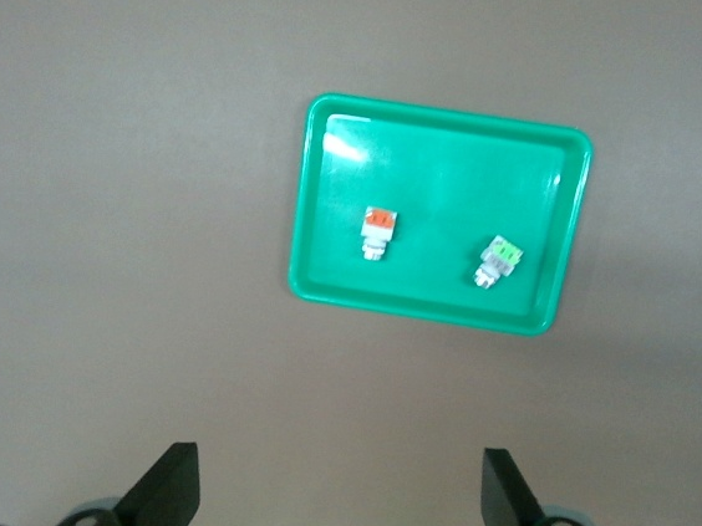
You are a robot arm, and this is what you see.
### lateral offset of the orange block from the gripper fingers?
1.9cm right

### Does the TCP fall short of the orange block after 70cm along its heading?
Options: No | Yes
No

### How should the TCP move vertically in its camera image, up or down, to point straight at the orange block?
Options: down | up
up

